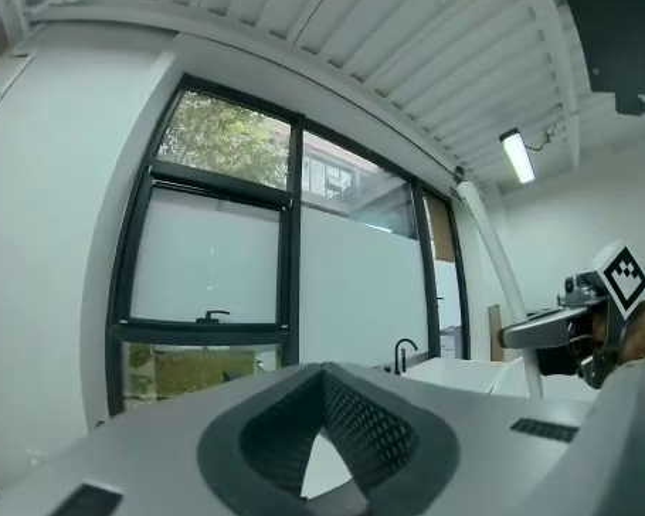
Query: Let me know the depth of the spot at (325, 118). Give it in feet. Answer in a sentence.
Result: The spot at (325, 118) sits about 11.9 feet away.
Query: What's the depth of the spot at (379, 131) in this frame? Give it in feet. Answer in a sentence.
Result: The spot at (379, 131) sits about 12.8 feet away.
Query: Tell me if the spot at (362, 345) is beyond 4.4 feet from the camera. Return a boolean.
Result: true
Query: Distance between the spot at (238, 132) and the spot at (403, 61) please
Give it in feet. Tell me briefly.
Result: Best guess: 10.0 feet.
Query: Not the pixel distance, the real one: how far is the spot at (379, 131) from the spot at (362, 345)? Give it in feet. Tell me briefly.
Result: approx 13.4 feet
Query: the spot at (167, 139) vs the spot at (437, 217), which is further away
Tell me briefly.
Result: The spot at (437, 217), by depth.
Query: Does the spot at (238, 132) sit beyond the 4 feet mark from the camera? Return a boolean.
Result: true
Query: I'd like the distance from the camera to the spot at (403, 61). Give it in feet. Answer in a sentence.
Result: Its depth is about 9.1 feet.
